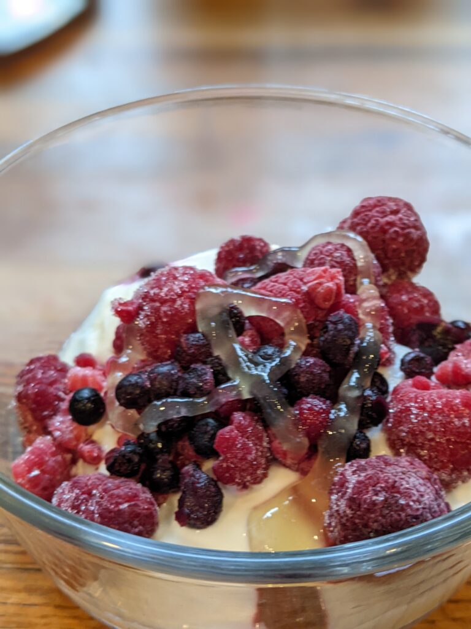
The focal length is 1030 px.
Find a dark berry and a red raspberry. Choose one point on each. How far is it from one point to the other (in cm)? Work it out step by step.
Dark berry: pixel (199, 499), depth ≈ 19.3 cm
Red raspberry: pixel (381, 499), depth ≈ 18.0 cm
Difference in the image plane ≈ 3.3 cm
Depth difference = 19.3 - 18.0 = 1.3 cm
Distance = √(difference in the image plane² + depth difference²) = √(3.3² + 1.3²) = 3.5 cm
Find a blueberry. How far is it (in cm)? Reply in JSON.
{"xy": [339, 338], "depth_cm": 20.8}
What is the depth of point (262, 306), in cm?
21.5
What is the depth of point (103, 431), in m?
0.21
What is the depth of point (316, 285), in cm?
21.7
